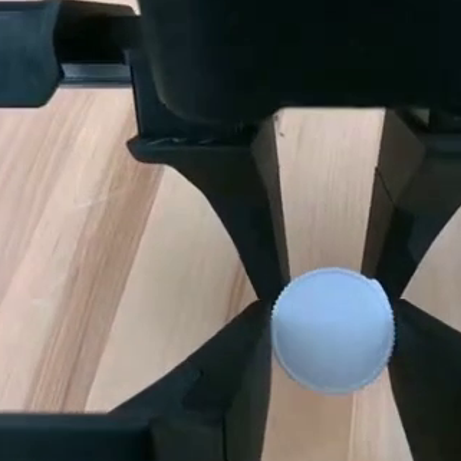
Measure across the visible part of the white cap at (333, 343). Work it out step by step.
True size ≈ 2.5 cm
Endpoints: (333, 269), (333, 392)
Size in pixels = 392 - 269 = 123 px
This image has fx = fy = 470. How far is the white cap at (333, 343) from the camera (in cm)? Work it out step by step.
Distance = focal length × true size / size in pixels = 470 × 2.5 / 123 = 9.6 cm
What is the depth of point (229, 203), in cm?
11.8
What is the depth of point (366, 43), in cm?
4.4
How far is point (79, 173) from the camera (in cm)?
20.9
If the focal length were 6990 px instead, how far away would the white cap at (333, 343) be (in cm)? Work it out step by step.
Distance = focal length × true size / size in pixels = 6990 × 2.5 / 123 = 142.1 cm
